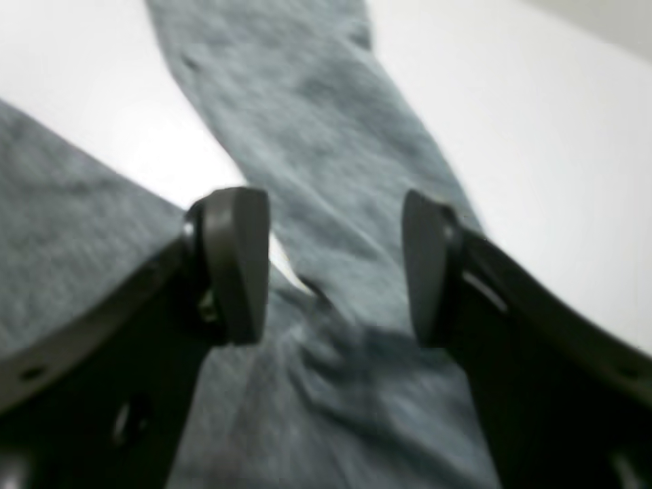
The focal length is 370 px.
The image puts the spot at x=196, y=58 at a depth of 21.5 centimeters.
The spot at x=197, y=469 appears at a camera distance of 17.3 centimeters.
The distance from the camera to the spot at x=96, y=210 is 19.0 centimeters.
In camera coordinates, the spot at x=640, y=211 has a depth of 23.4 centimeters.
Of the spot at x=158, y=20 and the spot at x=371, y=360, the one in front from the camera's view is the spot at x=371, y=360.
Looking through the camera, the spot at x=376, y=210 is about 20.7 centimeters away.
